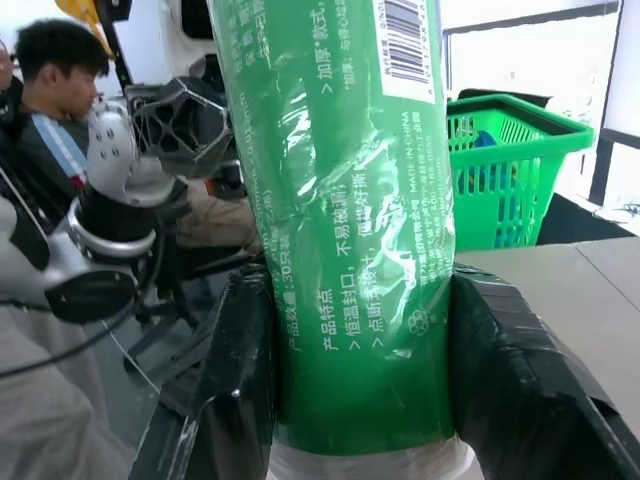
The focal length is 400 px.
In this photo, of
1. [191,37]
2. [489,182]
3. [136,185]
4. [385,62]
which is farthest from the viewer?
[489,182]

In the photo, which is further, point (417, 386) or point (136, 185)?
point (136, 185)

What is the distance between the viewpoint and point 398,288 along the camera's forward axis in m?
0.067

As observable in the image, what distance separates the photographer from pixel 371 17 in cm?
6.1

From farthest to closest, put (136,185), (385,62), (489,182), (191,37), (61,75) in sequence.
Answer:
1. (61,75)
2. (489,182)
3. (136,185)
4. (191,37)
5. (385,62)

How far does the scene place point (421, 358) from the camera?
0.070 metres

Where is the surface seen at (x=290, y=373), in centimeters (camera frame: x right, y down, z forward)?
(-0.4, 2.5, 7.2)

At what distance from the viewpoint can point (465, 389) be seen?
6.9 centimetres

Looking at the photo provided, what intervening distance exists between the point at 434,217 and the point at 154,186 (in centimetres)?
25.0

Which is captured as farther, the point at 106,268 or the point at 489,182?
the point at 489,182

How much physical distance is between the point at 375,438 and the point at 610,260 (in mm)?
414

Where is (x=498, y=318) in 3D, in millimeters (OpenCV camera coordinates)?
(30, 13, 64)

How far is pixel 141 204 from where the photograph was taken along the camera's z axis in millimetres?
286

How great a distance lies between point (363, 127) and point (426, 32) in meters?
0.021

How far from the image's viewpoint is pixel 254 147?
0.069 m

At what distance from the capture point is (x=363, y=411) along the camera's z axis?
0.231ft

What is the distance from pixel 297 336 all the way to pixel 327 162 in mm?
31

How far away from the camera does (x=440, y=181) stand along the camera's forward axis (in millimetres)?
70

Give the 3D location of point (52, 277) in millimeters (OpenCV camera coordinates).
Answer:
(-193, 28, 286)

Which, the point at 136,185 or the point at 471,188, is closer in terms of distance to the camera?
the point at 136,185

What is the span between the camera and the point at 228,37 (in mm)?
67
